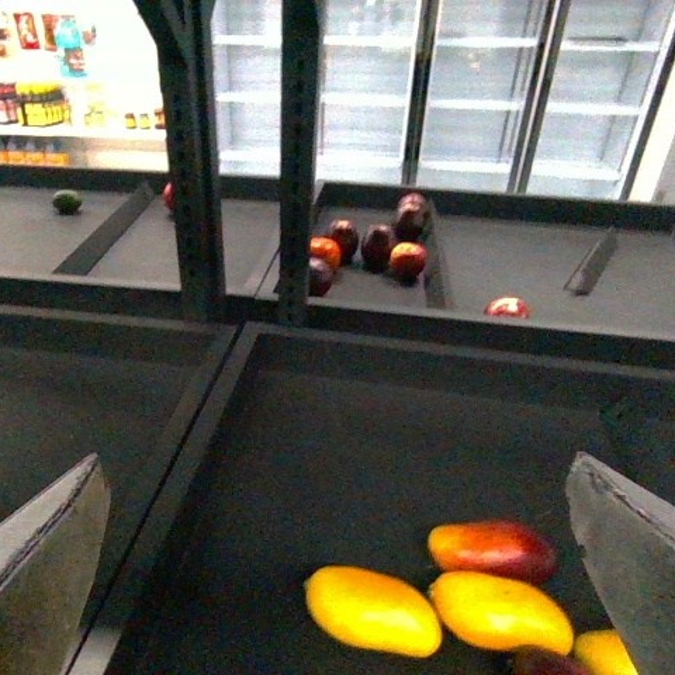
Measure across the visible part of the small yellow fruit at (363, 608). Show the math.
Actual size ≈ 11.9 cm
Endpoints: (306, 597), (439, 623)
Size in the image = √((439 - 306)² + (623 - 597)²) = 136 px
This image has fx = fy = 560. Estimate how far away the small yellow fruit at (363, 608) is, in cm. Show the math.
Depth = focal length × actual size / size in the image = 560 × 11.9 / 136 = 49.0 cm
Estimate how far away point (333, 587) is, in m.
0.503
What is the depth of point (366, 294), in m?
1.094
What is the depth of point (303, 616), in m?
0.522
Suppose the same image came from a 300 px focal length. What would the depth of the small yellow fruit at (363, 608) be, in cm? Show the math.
Depth = focal length × actual size / size in the image = 300 × 11.9 / 136 = 26.2 cm
